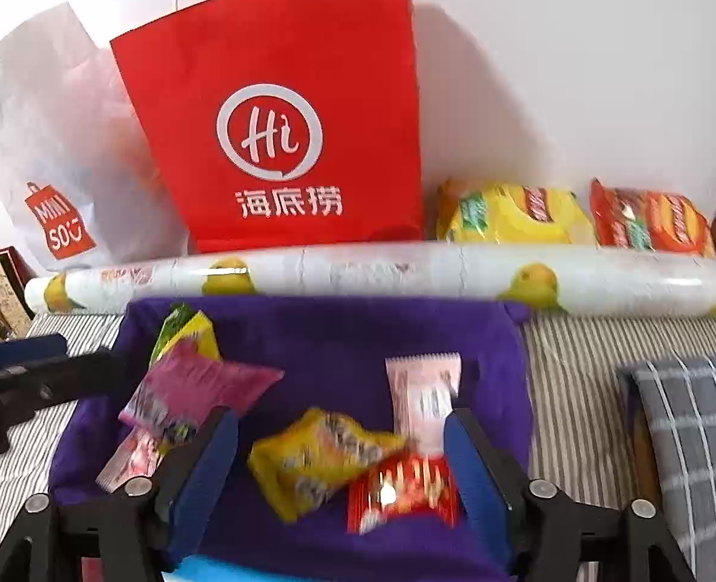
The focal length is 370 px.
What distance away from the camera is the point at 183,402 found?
20.8 centimetres

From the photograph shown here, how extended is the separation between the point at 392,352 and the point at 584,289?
16.7cm

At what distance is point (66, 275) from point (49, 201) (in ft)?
0.311

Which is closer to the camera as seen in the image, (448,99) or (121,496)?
(121,496)

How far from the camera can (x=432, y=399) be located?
23.5 cm

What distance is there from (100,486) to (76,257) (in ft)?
0.828

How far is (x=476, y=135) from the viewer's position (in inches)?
14.22

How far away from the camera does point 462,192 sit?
1.167ft

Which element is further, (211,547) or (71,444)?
(71,444)

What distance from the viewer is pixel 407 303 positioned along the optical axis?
0.939 feet

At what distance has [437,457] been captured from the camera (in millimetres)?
204

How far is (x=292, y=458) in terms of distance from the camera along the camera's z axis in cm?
18.4

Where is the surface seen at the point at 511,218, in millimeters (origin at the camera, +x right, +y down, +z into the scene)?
(145, -70, 329)

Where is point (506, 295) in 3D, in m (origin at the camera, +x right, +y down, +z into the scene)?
(0.114, 0.002, 0.270)

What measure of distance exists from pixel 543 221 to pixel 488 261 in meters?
0.108

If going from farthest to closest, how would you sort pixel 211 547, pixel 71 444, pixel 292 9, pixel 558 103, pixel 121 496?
1. pixel 558 103
2. pixel 71 444
3. pixel 292 9
4. pixel 211 547
5. pixel 121 496

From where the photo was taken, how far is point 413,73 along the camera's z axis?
0.721 ft

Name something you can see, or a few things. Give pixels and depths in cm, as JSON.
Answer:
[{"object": "striped cover", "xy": [576, 360], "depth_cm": 27.3}, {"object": "yellow snack packet", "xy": [316, 456], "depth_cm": 18.9}, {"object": "pale pink sachet", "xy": [425, 396], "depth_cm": 23.8}, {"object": "duck-print roll", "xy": [394, 278], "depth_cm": 28.2}, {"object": "yellow chip bag", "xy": [515, 220], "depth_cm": 32.7}, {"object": "red paper bag", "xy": [285, 129], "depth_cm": 25.5}]
